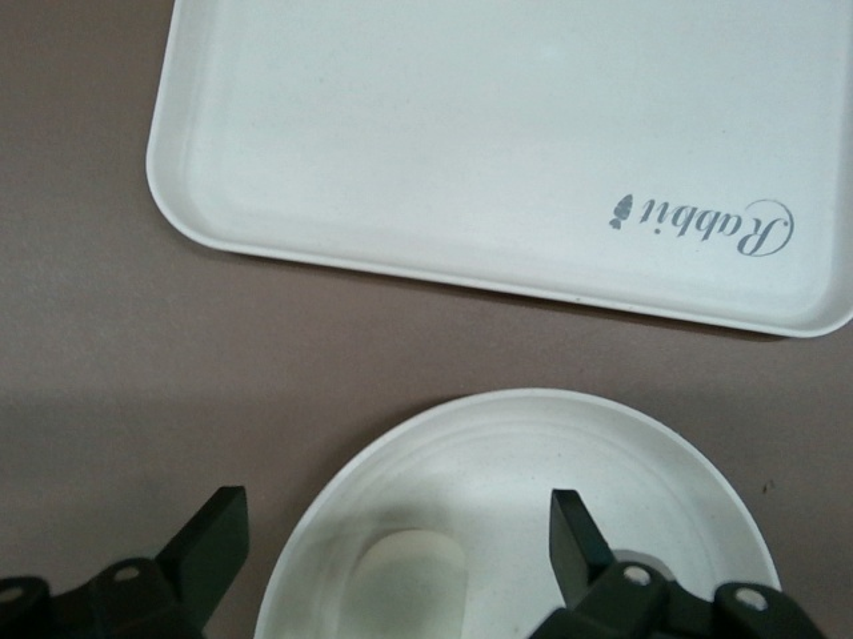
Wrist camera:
Input: from the fingertips, is the bun under 2 centimetres away
Output: no
